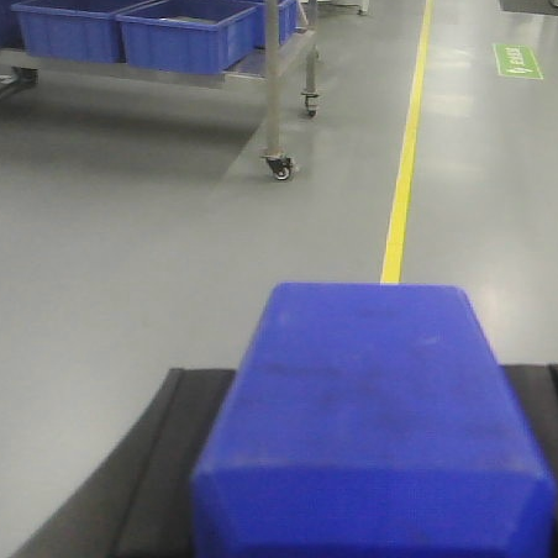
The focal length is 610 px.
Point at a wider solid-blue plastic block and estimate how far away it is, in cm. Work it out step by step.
Location: (370, 435)
Endpoints: (216, 420), (525, 420)
Apparent size = 525 − 216 = 309 px
Real size ≈ 4.2 cm
Distance from the camera = focal length × real size ÷ apparent size = 610 × 4.2 ÷ 309 = 8.3 cm
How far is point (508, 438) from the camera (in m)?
0.080
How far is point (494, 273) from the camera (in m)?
1.869
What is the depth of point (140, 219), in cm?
203.5
